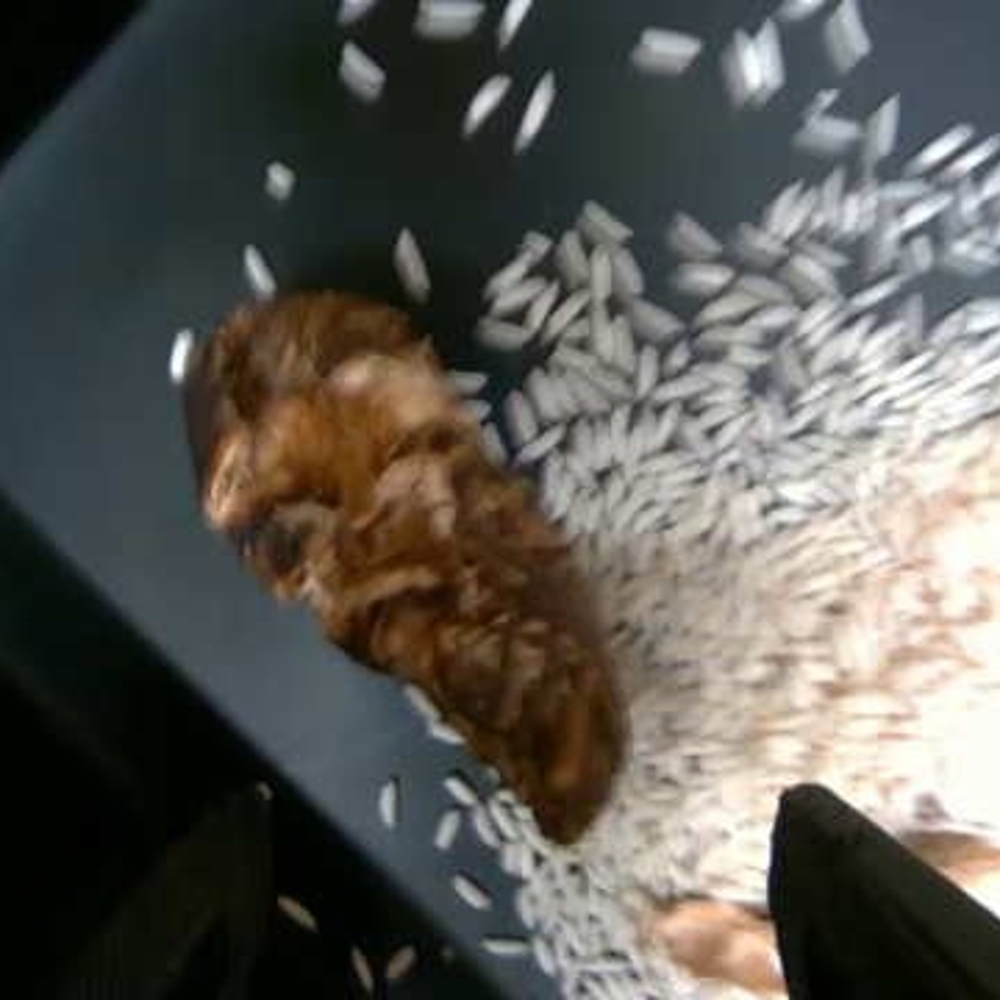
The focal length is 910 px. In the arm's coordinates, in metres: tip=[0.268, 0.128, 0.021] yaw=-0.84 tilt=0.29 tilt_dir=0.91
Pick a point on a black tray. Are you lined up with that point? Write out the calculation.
Black tray: pixel (1, 420)
Going straight down, the gripper lands at: (516, 821)
Gap right in the image: about -0.069 m
Gap up in the image: about 0.039 m
Image right, in the arm's axes = (cos(yaw), sin(yaw)) = (cos(-0.84), sin(-0.84)) = (0.667, -0.745)
Image up, in the arm's axes = (-sin(yaw), cos(yaw)) = (0.745, 0.667)
Move = gap right * image right + gap up * image up = -0.069 * (0.667, -0.745) + 0.039 * (0.745, 0.667) = (-0.017, 0.077) m
Goal = tip + move = (0.268, 0.128) + (-0.017, 0.077) = (0.251, 0.205) m
Length of the move = sqrt((-0.017)^2 + 0.077^2) = 0.079 m
Lined up (within 0.02 m)? 0.079 >= 0.02, so no
